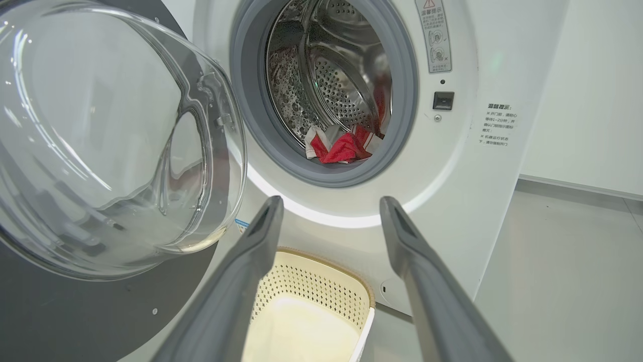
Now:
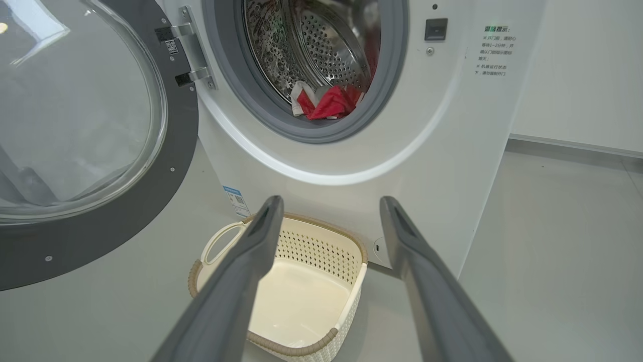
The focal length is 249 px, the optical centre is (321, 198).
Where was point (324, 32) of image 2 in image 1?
[336, 76]
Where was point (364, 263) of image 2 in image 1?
[372, 307]
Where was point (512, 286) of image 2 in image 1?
[519, 331]
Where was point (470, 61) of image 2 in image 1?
[475, 131]
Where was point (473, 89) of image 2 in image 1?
[478, 155]
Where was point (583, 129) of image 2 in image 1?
[588, 171]
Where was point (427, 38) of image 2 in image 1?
[435, 107]
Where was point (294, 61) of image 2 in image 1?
[307, 101]
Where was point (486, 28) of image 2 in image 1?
[489, 105]
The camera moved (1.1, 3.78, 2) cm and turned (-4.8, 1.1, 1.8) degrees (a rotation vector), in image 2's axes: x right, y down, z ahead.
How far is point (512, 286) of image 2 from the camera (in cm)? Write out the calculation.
Match in image 1: (519, 331)
Lens distortion: too large to triangulate
Depth ≈ 50.7 cm
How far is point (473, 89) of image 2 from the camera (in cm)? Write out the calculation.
Match in image 1: (478, 155)
Lens distortion: small
Without the rotation = (478, 155) rotated by (4.8, -1.1, -1.8) degrees = (473, 129)
Disparity in y = 129 − 89 = 40 px
Pixels from centre = 129 − 198 = -69 px
Depth = (focal length × move down − pixels from centre × move ahead) / disparity = (249 × 3.78 − (-69) × 2) / 40 = (941.22 − (-138)) / 40 = 1079.22 / 40 = 27.0 cm
